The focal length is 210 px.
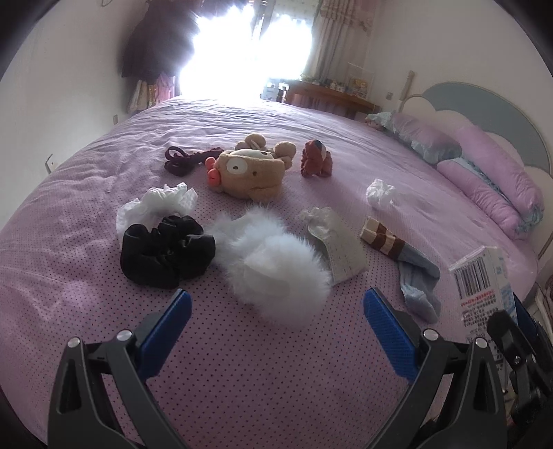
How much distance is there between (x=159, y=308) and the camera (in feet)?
0.421

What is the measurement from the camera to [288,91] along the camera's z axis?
1712 mm

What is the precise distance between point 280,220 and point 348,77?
8.856 feet

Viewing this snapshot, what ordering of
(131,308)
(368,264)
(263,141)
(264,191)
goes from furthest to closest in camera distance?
1. (263,141)
2. (264,191)
3. (368,264)
4. (131,308)

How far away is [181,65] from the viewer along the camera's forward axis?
56.92 inches

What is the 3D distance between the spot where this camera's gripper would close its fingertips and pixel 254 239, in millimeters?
37

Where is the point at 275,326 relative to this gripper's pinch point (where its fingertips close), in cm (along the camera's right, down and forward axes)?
(-0.2, 3.4, 1.2)

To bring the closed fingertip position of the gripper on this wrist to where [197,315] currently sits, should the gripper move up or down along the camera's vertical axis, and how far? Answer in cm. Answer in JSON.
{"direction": "down", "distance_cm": 2.4}

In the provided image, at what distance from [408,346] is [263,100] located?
1493 millimetres

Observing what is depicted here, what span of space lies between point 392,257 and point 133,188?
0.332 m

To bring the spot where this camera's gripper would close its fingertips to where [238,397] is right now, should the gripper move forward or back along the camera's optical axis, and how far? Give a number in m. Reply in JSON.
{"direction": "back", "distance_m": 0.032}

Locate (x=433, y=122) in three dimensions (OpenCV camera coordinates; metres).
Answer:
(1.281, -0.897, 1.230)

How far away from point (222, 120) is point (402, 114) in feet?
4.508

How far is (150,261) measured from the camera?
5.15 inches

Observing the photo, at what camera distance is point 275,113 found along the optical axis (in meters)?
0.828

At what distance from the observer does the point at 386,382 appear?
11.7 cm

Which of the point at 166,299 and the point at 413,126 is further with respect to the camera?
the point at 413,126

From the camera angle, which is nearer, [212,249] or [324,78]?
[212,249]

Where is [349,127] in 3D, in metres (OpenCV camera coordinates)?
(0.398, -0.582, 1.044)

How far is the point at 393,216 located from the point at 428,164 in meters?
1.018

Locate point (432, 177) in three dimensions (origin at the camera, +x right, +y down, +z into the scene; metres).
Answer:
(0.691, -0.242, 0.744)

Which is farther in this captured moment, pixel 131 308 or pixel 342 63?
pixel 342 63

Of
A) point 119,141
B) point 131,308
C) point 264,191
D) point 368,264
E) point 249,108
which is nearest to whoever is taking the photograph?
point 131,308

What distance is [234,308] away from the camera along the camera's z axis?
14.7cm

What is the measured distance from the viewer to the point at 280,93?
1809 millimetres

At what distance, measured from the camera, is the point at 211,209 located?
0.744ft

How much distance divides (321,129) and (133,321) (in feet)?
2.732
